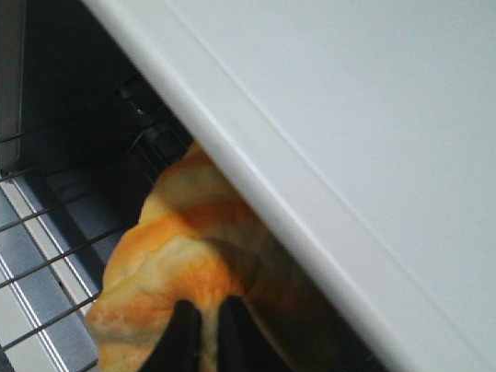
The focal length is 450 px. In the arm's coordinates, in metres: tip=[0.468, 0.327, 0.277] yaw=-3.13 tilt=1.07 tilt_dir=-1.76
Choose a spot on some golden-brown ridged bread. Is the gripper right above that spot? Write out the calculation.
Golden-brown ridged bread: pixel (200, 248)
Going straight down, the gripper lands at: (215, 333)
Offset right in the picture ≈ -0.007 m
Offset up in the picture ≈ 0.019 m
Picture right, in the arm's axes = (cos(yaw), sin(yaw)) = (cos(-3.13), sin(-3.13)) = (-1.000, -0.012)
Picture up, in the arm's axes = (-sin(yaw), cos(yaw)) = (0.012, -1.000)
Move = offset right × picture right + offset up × picture up = -0.007 × (-1.000, -0.012) + 0.019 × (0.012, -1.000) = (0.007, -0.019) m
New position = tip + move = (0.468, 0.327) + (0.007, -0.019) = (0.475, 0.308) m
Length of the move = √(0.007² + (-0.019)²) = 0.02025 m
Lined up (within 0.02 m)? 0.02025 ≥ 0.02, so no
